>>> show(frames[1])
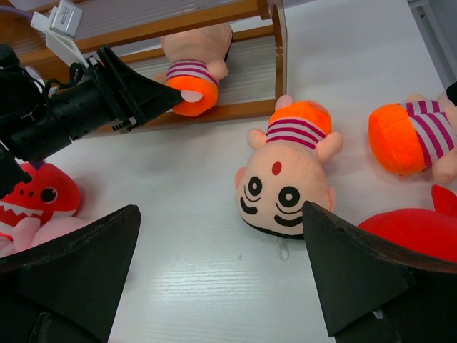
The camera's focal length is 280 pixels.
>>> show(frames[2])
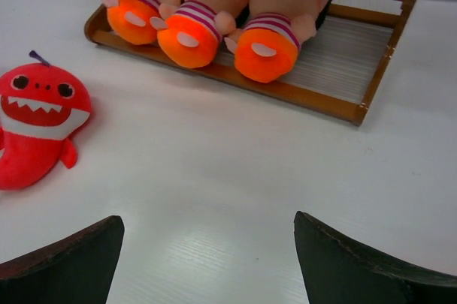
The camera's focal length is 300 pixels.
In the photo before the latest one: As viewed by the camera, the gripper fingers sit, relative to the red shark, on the right.
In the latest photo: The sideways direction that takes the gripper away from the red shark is right.
